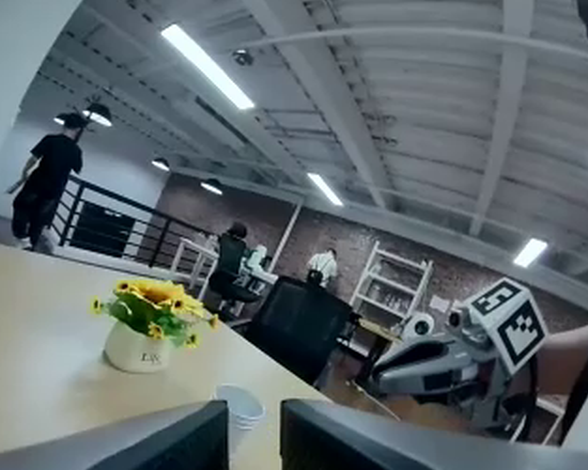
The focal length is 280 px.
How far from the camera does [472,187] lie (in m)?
3.278

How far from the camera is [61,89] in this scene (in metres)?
3.380

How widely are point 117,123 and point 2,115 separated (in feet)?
13.225

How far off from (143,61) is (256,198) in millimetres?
2602

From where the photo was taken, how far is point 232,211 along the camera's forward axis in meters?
4.458

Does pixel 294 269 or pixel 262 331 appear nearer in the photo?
pixel 262 331

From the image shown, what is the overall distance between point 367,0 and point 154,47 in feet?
7.839

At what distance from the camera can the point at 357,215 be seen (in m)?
4.475

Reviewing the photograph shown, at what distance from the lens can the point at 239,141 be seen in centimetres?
428.3

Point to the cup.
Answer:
[237, 410]

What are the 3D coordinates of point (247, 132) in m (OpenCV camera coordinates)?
(-0.632, -1.457, 3.864)

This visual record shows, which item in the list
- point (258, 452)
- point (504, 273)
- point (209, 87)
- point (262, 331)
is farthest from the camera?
point (504, 273)

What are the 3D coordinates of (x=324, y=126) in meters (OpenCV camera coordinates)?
(0.384, -1.307, 3.384)

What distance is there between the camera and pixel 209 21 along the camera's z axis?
2248 millimetres

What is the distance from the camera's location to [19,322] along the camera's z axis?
344 millimetres

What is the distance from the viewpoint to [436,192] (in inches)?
150.42

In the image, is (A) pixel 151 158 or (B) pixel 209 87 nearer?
(B) pixel 209 87

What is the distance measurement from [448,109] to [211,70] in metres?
2.075
